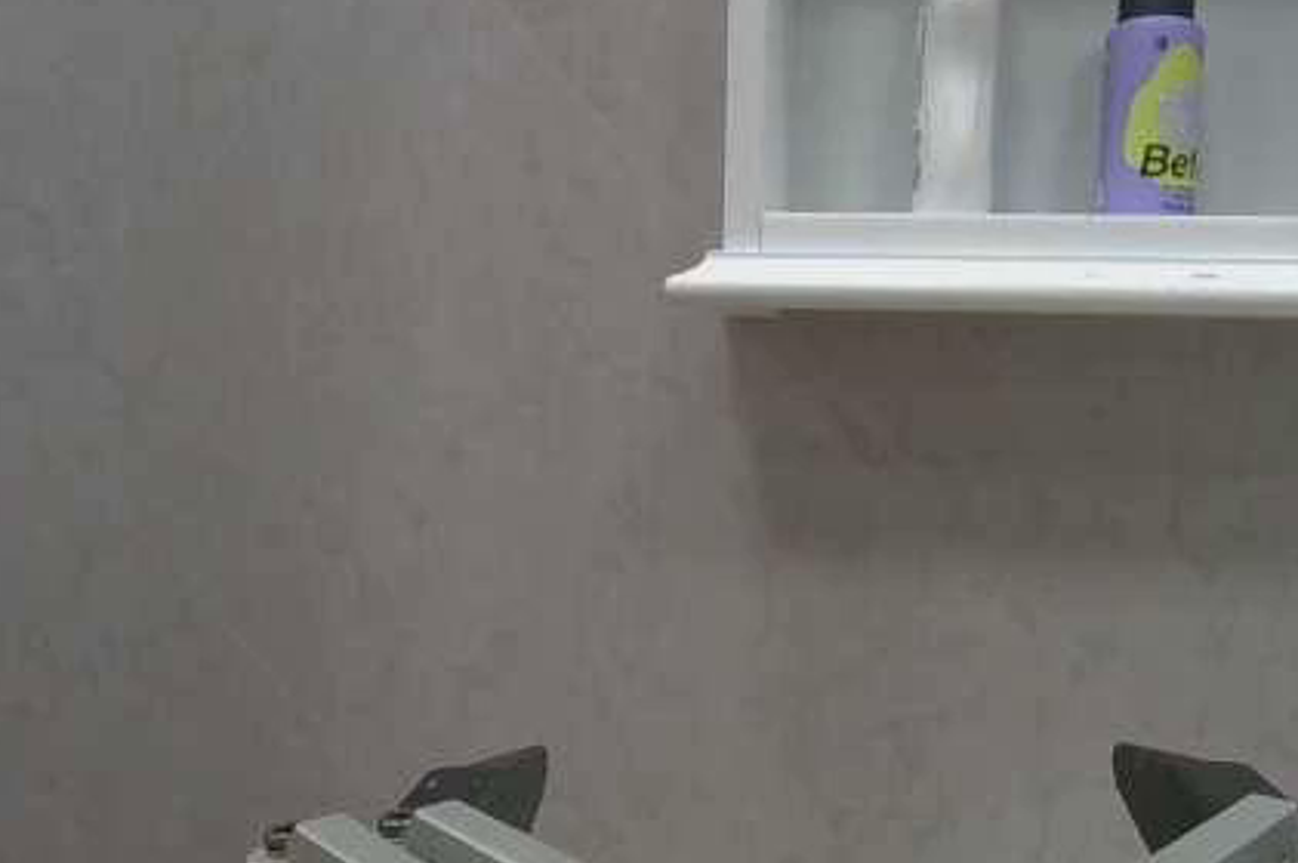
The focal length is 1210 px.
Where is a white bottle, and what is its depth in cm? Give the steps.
Position in the image: (957, 60)
Endpoints: (921, 54), (998, 57)
Apparent span = √((998 - 921)² + (57 - 54)²) = 77 px
Real span ≈ 3.5 cm
Distance from the camera = focal length · real span / apparent span = 1210 · 3.5 / 77 = 55.0 cm
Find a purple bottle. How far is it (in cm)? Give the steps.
Position in the image: (1157, 81)
Endpoints: (1102, 86), (1203, 86)
Apparent span = 1203 - 1102 = 101 px
Real span ≈ 4.5 cm
Distance from the camera = focal length · real span / apparent span = 1210 · 4.5 / 101 = 53.9 cm
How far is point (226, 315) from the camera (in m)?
0.678
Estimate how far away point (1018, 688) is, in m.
0.632
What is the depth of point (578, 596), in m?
0.665
